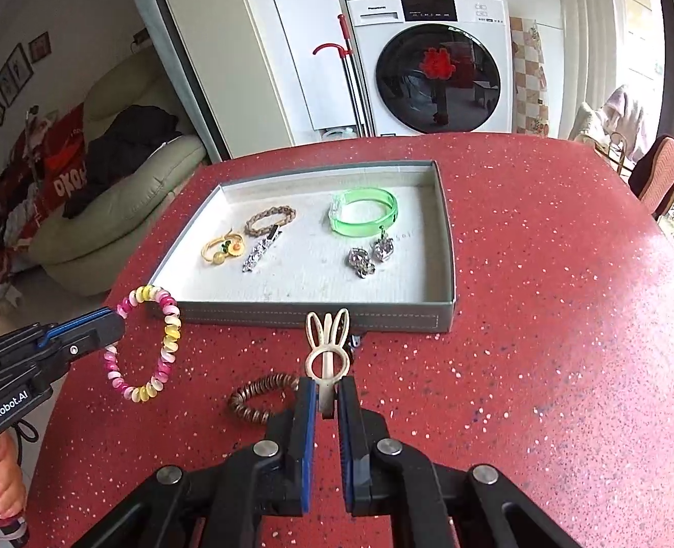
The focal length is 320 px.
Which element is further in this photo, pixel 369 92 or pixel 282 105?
pixel 369 92

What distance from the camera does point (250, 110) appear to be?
955mm

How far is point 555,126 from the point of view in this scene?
104.0 cm

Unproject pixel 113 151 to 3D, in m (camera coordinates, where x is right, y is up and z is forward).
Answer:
(-0.901, 0.537, 0.980)

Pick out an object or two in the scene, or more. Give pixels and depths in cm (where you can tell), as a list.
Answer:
- grey tray (444, 246)
- red table (562, 368): 18.0 cm
- cream rabbit-ear clip (327, 348): 13.5 cm
- green bangle (365, 213)

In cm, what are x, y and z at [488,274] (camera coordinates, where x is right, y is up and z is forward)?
(13.3, 0.2, 25.4)

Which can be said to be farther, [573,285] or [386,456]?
[573,285]

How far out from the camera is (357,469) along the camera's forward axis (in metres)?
0.069

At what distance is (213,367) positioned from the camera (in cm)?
24.3

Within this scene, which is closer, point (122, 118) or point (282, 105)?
point (282, 105)

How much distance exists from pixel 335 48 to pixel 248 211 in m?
1.022

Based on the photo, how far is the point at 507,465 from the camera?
0.483 ft

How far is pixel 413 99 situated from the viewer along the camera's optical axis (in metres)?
1.095

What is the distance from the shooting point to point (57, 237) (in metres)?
0.935

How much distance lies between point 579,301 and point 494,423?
0.459ft

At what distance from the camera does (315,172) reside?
1.233 feet

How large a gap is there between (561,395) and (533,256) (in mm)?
138

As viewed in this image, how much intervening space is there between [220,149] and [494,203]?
1.069 metres
